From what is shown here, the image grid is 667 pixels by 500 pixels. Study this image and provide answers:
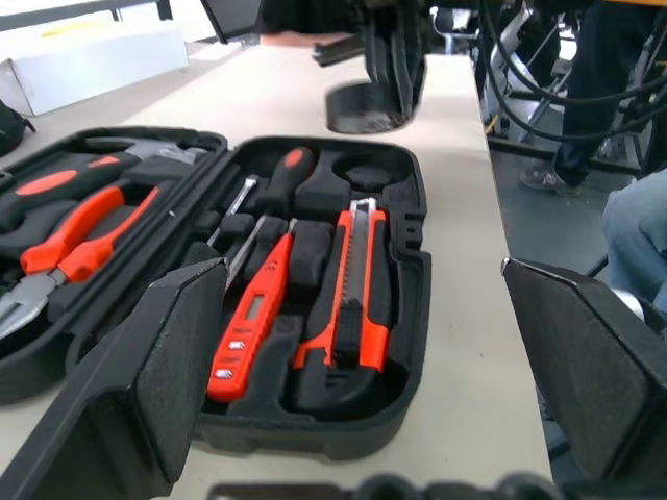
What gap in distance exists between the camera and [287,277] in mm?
213

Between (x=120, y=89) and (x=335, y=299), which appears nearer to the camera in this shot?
(x=335, y=299)

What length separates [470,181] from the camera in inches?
13.07

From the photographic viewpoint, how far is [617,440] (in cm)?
6.3

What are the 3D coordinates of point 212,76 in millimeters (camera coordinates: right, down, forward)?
(-179, -261, 602)

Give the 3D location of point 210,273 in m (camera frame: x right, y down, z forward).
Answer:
(-0.027, 0.005, 0.091)

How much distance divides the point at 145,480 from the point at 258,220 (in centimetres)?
19.7

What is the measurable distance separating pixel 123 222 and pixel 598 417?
0.254m

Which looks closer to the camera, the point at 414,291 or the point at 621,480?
the point at 621,480

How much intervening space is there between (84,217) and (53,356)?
106 mm

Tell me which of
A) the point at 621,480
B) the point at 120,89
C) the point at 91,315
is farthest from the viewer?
the point at 120,89

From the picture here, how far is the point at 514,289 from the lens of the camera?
0.100m

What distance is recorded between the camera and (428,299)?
0.602ft

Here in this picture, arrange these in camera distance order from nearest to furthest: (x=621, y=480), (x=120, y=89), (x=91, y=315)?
(x=621, y=480), (x=91, y=315), (x=120, y=89)

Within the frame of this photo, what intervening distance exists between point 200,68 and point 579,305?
2.280 ft

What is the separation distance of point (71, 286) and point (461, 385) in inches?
7.36

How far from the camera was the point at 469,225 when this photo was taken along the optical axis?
0.924ft

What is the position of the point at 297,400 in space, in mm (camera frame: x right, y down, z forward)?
(-14, 56, 157)

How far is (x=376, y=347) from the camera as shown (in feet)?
0.562

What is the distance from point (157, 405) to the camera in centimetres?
6.4

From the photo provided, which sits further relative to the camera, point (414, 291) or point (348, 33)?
point (348, 33)

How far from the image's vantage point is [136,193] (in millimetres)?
287

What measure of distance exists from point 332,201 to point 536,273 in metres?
0.187
